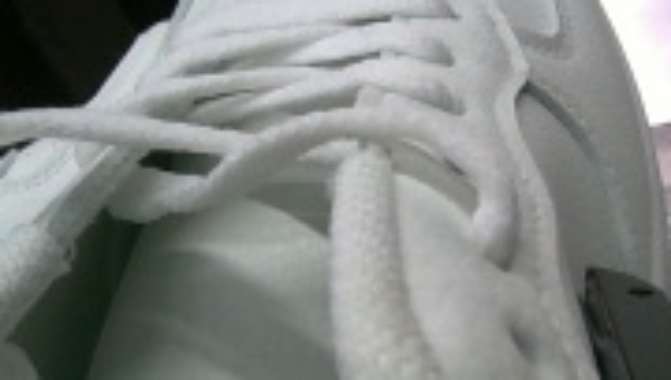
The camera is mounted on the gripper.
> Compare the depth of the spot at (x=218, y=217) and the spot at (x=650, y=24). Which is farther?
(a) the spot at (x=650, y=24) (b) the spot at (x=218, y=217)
(a) the spot at (x=650, y=24)
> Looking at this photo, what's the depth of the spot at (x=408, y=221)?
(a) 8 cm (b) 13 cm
(a) 8 cm
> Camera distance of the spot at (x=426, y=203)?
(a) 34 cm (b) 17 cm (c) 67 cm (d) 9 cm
(d) 9 cm
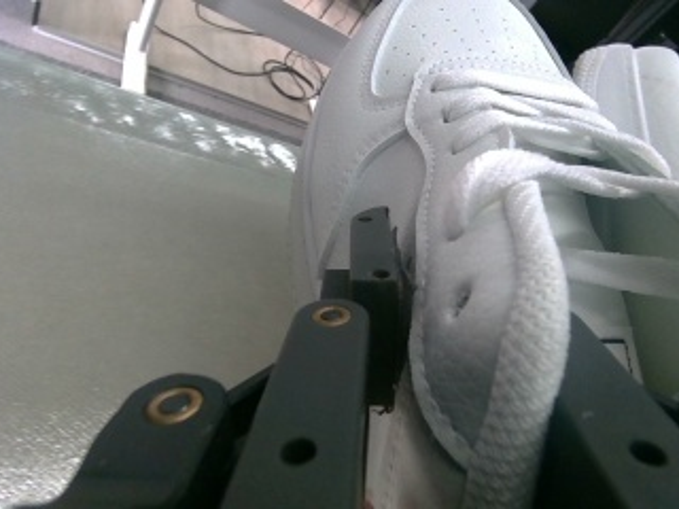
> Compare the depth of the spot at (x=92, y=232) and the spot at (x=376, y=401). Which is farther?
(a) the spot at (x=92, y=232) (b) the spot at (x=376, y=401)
(a) the spot at (x=92, y=232)
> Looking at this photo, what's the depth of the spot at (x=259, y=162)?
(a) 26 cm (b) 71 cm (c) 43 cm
(a) 26 cm
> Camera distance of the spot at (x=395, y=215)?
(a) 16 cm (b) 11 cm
(b) 11 cm
